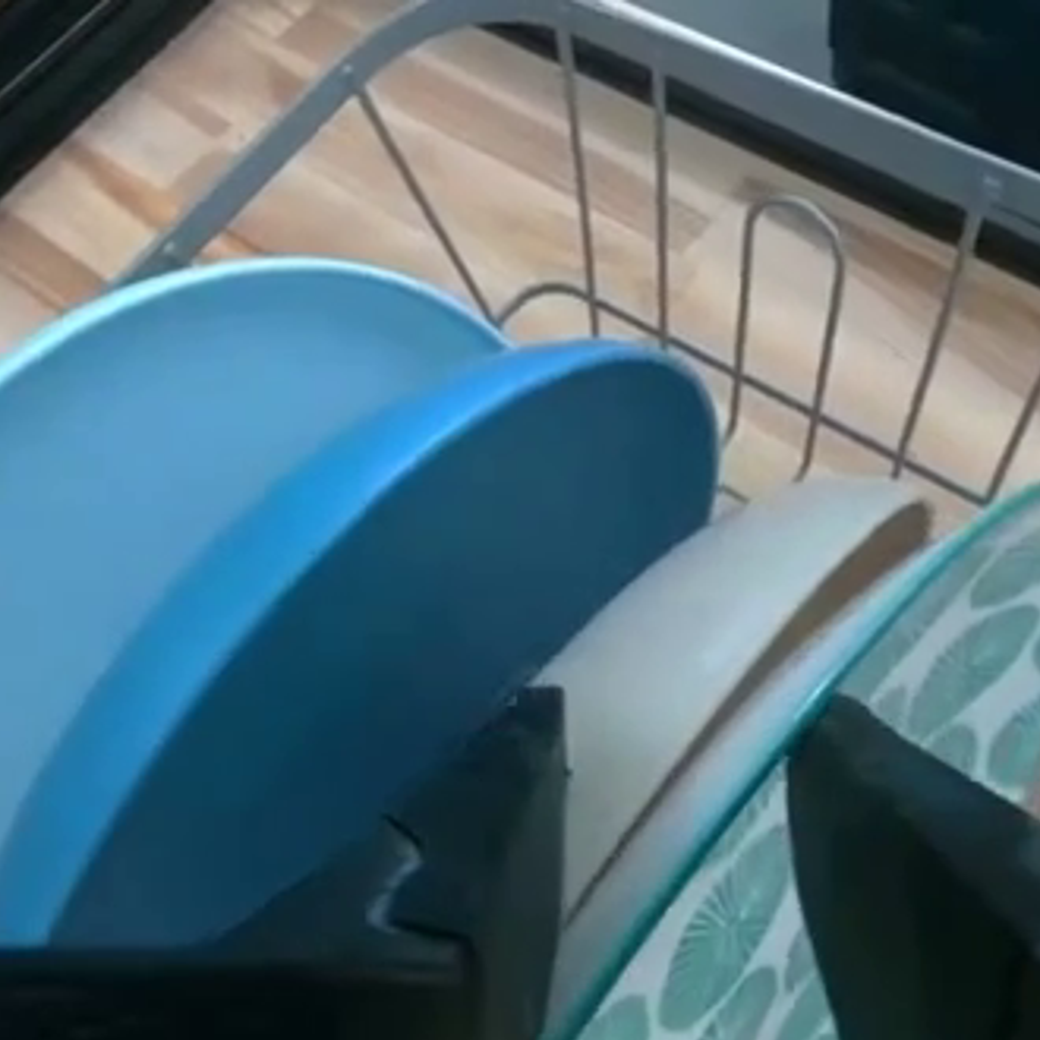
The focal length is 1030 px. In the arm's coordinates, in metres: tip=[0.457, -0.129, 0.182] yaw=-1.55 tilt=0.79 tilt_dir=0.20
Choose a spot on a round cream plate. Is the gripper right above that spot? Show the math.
Round cream plate: pixel (694, 682)
Going straight down, the gripper lands at: (718, 740)
Offset right in the image ≈ -0.001 m
Offset up in the image ≈ 0.003 m
Image right, in the arm's axes = (cos(yaw), sin(yaw)) = (cos(-1.55), sin(-1.55)) = (0.021, -1.000)
Image up, in the arm's axes = (-sin(yaw), cos(yaw)) = (1.000, 0.021)
Move = offset right × image right + offset up × image up = -0.001 × (0.021, -1.000) + 0.003 × (1.000, 0.021) = (0.003, 0.001) m
Goal = tip + move = (0.457, -0.129) + (0.003, 0.001) = (0.460, -0.128) m
Distance to move = √(0.003² + 0.001²) = 0.003 m
Lined up (within 0.02 m)? 0.003 < 0.02, so yes
